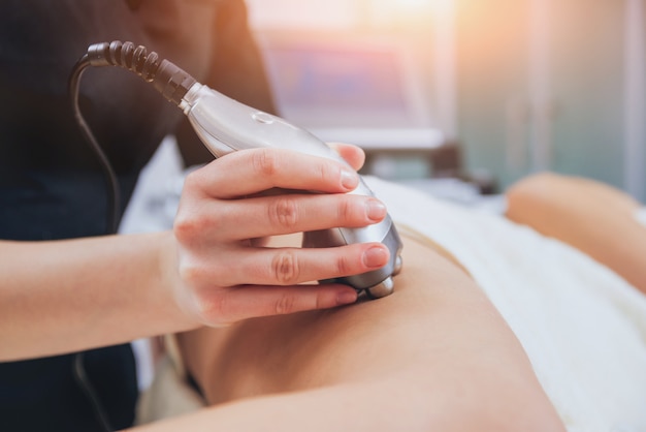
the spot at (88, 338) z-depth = 0.42 m
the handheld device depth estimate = 0.35 m
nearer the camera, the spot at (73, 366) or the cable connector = the cable connector
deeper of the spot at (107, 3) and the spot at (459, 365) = the spot at (107, 3)
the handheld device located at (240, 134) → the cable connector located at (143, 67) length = 0.06 m
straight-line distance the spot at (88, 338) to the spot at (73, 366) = 0.15 m
